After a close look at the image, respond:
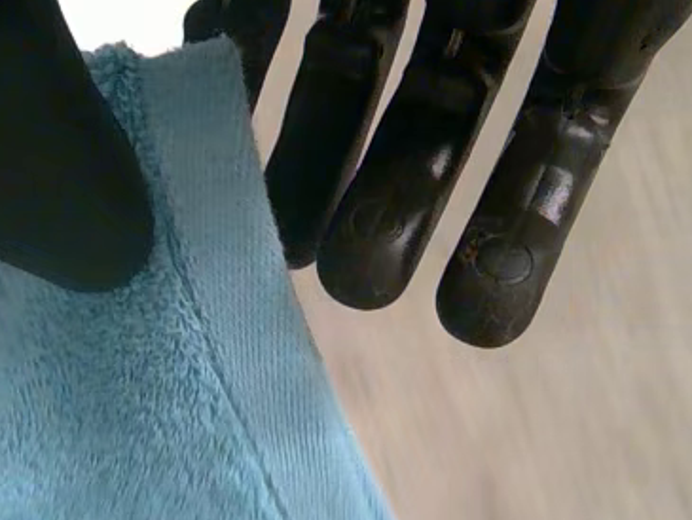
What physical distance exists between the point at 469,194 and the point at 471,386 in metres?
0.154

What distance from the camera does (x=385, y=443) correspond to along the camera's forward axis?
598 mm

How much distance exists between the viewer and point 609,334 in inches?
22.17

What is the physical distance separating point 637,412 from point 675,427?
0.083 feet

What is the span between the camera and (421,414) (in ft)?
1.950

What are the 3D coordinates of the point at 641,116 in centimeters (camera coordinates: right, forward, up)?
(21.9, 59.8, 10.6)

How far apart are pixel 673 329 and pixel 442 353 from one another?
0.164 meters

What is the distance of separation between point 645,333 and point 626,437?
7.6cm

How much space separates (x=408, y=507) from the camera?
0.578 metres

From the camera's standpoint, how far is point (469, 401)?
584mm

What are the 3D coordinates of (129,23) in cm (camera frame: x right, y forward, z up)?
(-16.5, 56.9, 17.9)

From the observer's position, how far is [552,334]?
1.892 feet

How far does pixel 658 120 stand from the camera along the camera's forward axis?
1.944 feet

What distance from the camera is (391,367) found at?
613 millimetres

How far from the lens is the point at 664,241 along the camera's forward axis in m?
0.568

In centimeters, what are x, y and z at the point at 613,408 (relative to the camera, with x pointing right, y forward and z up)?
(18.9, 54.9, -10.7)
